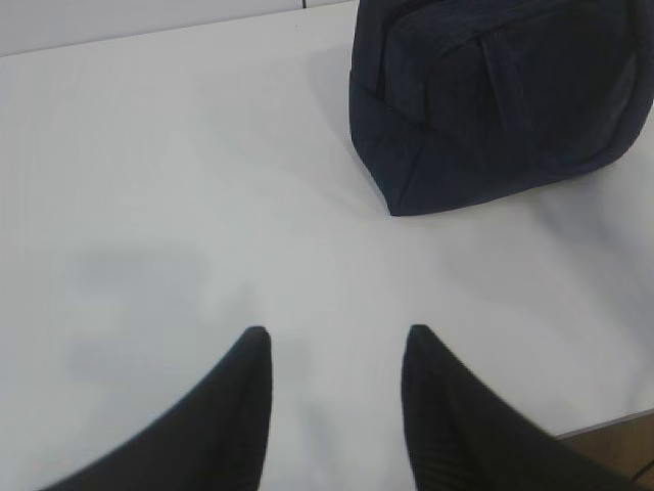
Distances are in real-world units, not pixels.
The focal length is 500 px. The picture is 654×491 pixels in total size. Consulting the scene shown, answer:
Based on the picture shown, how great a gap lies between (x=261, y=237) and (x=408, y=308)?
0.450 ft

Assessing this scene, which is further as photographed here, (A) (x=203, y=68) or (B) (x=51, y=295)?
(A) (x=203, y=68)

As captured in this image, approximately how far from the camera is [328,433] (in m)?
0.331

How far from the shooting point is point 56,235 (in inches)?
17.22

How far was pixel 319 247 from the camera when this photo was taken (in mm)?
420

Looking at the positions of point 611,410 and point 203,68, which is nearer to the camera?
point 611,410

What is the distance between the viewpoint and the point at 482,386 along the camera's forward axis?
0.285 ft

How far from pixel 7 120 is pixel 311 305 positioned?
39.5 cm

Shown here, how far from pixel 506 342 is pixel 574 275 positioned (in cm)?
8.4

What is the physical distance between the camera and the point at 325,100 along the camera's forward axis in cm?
53.3

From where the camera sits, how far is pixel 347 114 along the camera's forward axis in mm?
519

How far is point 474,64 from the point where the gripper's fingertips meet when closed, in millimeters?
252

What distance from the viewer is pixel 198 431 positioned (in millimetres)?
76

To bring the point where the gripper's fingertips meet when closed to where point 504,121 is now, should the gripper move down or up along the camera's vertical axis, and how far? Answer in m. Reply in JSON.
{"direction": "up", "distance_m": 0.102}

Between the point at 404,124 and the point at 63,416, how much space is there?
0.317 meters

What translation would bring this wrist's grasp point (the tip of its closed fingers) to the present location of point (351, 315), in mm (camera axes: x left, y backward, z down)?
(-16, -260, 34)

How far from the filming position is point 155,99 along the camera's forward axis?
0.544 meters

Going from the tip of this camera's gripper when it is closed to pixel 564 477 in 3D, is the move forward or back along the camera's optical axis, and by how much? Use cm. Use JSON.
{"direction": "back", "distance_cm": 5.8}

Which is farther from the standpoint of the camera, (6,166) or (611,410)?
(6,166)

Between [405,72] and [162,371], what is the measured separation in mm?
269

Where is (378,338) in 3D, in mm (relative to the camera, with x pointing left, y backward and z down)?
(-38, -369, 80)

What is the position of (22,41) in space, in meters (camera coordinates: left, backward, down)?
(0.357, -0.594, -0.220)

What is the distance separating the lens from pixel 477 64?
31.5 cm

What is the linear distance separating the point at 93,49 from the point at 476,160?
48.4 centimetres

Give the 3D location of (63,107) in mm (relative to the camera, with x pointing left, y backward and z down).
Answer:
(281, -542, -129)
